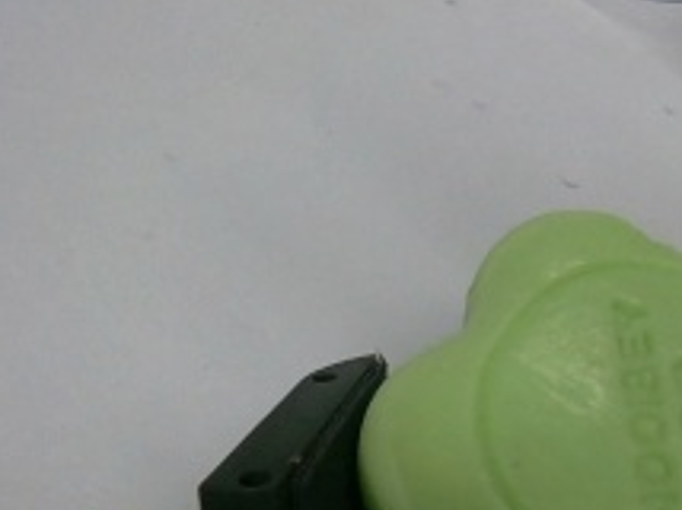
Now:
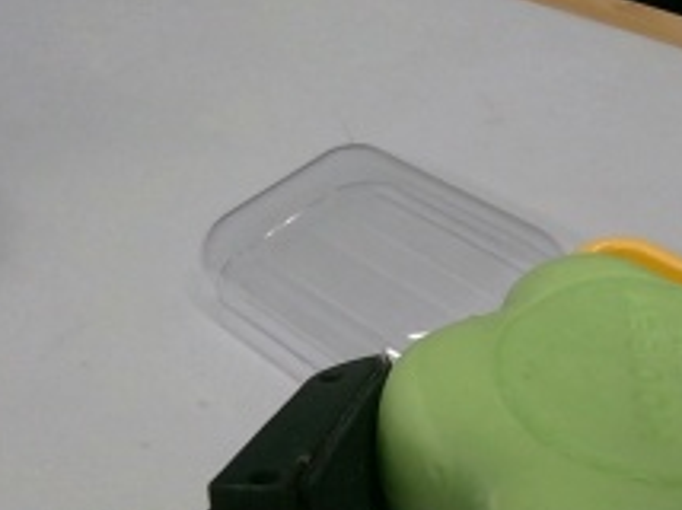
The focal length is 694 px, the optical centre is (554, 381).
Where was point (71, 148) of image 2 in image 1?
out of view
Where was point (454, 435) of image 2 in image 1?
moved
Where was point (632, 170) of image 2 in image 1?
out of view
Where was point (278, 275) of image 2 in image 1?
out of view
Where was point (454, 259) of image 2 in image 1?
out of view
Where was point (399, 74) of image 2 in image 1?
out of view
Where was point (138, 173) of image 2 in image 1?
out of view
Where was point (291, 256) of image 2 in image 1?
out of view
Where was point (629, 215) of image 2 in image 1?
out of view
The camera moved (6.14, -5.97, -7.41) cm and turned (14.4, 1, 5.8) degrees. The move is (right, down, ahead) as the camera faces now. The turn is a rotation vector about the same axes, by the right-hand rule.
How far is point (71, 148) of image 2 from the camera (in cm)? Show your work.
Match in image 1: out of view, so can't triangulate
Estimated depth ≈ 33.6 cm
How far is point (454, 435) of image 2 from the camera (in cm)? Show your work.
Match in image 1: it moved, so can't triangulate
Estimated depth ≈ 8.0 cm
